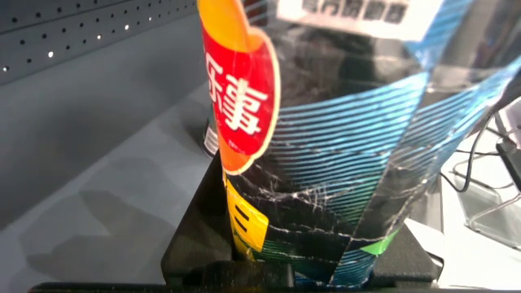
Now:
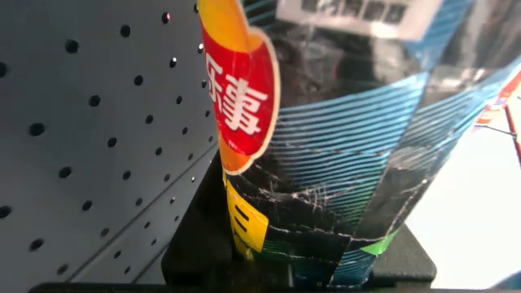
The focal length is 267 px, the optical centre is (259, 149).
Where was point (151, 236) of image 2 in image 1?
[24, 53]
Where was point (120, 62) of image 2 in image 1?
out of view
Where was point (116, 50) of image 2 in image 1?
out of view
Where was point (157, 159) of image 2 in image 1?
out of view
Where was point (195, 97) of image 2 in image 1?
out of view
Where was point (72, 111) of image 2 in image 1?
out of view
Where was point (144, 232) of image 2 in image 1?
[18, 46]
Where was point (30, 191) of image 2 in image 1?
out of view
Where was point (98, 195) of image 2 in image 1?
out of view
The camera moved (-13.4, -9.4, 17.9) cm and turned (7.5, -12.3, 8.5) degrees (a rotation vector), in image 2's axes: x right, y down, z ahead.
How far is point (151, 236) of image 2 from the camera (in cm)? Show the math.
Match in image 1: (24, 53)
Lens distortion: small
With the camera's turn undone = (24, 53) rotated by (-7.5, 12.3, -8.5) degrees = (108, 127)
Parallax in y = 127 − 236 = -109 px
Pixels from centre = 127 − 149 = -22 px
Depth = (focal length × move down − pixels from centre × move ahead) ÷ parallax = (267 × (-9.4) − (-22) × 17.9) ÷ (-109) = (-2509.8 − (-393.8)) ÷ (-109) = -2116 ÷ (-109) = 19.4 cm
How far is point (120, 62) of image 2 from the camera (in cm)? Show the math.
Match in image 1: out of view, so can't triangulate
Depth ≈ 12.5 cm
